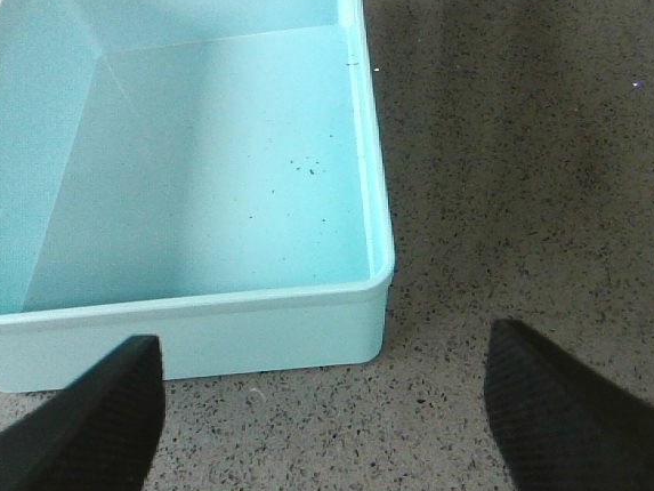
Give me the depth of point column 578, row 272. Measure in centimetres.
32.3 centimetres.
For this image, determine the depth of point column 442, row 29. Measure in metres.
0.453 metres.
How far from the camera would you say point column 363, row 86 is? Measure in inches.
11.0 inches.
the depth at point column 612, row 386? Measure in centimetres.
8.4 centimetres.
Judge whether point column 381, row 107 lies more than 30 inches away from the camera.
No.
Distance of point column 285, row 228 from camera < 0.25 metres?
No.
